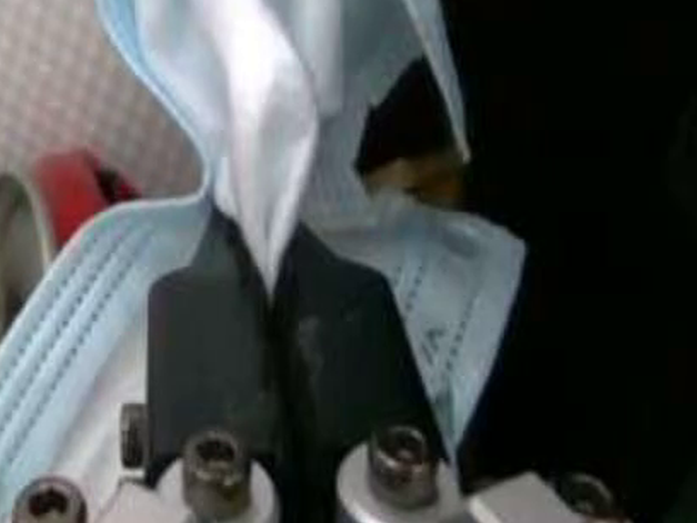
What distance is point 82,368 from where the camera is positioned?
0.460 feet

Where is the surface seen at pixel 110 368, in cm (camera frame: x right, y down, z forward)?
(-4.1, 1.4, 13.9)

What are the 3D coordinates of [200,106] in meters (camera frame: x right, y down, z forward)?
(-0.026, -0.020, 0.140)

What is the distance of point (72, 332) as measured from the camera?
0.141 metres

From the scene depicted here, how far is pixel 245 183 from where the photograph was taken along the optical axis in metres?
0.129

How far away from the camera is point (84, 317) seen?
0.142m

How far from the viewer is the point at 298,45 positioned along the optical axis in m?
0.136

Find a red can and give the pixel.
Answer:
(67, 185)

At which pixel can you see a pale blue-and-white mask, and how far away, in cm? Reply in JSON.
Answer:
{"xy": [279, 31], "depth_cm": 13.1}

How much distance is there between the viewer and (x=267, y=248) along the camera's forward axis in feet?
0.423

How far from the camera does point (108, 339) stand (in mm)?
142

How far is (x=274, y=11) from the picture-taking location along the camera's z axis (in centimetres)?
13.3
